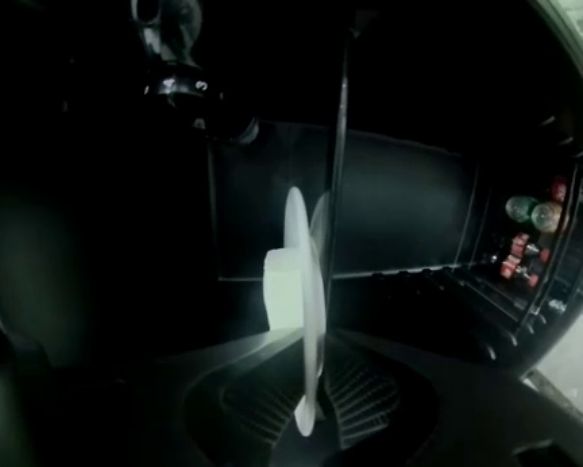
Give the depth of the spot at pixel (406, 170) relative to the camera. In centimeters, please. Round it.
The depth is 31cm.

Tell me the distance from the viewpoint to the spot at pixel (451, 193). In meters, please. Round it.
I'd estimate 0.32m.

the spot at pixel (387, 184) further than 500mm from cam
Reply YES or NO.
NO

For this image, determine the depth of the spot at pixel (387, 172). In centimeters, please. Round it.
31cm or so.

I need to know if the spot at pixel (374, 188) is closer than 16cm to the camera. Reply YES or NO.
NO

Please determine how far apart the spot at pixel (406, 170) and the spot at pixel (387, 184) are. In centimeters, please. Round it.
4cm or so.

